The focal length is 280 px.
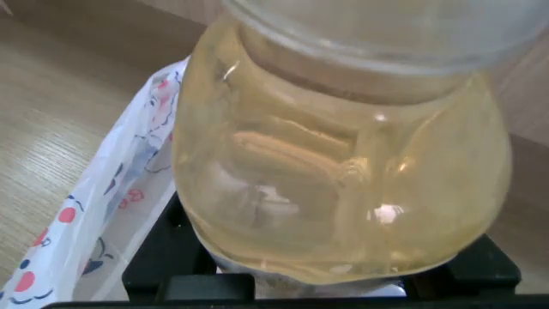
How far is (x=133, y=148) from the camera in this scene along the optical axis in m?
0.27

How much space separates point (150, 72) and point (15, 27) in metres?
0.24

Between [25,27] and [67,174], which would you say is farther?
[25,27]

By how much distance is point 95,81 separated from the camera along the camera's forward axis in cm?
39.7

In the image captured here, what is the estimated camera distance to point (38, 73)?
1.287 ft

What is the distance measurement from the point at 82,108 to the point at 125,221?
6.71 inches

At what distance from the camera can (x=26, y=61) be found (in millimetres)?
402

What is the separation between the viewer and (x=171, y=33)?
0.47m

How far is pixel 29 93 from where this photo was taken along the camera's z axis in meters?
0.37

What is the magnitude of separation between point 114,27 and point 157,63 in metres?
0.12

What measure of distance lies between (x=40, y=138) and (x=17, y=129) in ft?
0.11

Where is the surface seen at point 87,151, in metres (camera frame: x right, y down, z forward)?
(-0.223, 0.000, 0.333)

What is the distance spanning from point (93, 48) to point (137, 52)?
0.07m

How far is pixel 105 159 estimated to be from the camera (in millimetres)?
249

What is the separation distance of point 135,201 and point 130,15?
0.36 meters

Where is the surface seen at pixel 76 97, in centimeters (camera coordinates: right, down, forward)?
(-26.7, -7.4, 37.7)

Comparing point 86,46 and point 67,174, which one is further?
point 86,46

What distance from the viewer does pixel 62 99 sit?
37.1 cm

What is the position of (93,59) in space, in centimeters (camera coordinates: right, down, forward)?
(-27.3, -13.9, 42.1)

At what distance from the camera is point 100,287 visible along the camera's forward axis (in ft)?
0.91
